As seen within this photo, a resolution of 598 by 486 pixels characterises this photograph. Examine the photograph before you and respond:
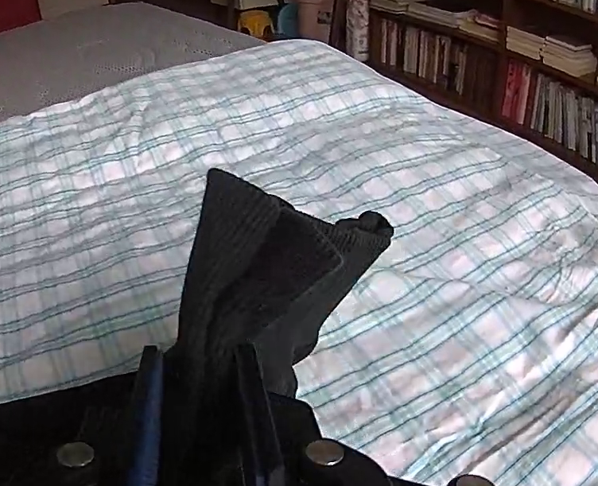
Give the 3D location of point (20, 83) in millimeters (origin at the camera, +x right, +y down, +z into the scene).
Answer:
(-864, -515, 1311)

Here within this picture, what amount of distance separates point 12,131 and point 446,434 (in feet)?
1.828

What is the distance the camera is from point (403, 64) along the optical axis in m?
2.344

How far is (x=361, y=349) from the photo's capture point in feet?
0.943

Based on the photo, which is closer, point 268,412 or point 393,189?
point 268,412

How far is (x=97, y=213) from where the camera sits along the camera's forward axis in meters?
0.414

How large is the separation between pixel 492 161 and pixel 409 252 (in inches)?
7.13

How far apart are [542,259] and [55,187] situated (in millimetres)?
447

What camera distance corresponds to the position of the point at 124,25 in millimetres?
1855

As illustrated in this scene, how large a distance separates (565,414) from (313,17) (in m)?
2.800

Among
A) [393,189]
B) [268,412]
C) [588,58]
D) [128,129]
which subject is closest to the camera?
[268,412]

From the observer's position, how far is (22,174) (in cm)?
45.3

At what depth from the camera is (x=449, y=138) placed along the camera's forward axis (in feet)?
1.657

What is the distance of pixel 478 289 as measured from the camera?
1.036 feet

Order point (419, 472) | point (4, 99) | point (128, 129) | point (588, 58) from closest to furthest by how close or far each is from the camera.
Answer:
point (419, 472)
point (128, 129)
point (4, 99)
point (588, 58)

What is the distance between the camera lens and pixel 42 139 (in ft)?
1.634

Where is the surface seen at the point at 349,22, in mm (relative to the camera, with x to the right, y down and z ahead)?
(306, -1144, 2393)

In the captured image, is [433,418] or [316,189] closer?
[433,418]

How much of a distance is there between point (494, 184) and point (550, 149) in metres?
1.647

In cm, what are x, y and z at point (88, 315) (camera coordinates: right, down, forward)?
(-14.1, 5.0, 30.8)

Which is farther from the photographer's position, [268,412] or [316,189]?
[316,189]

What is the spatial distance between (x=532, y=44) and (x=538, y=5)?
0.186 m

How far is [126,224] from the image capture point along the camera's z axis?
1.298ft
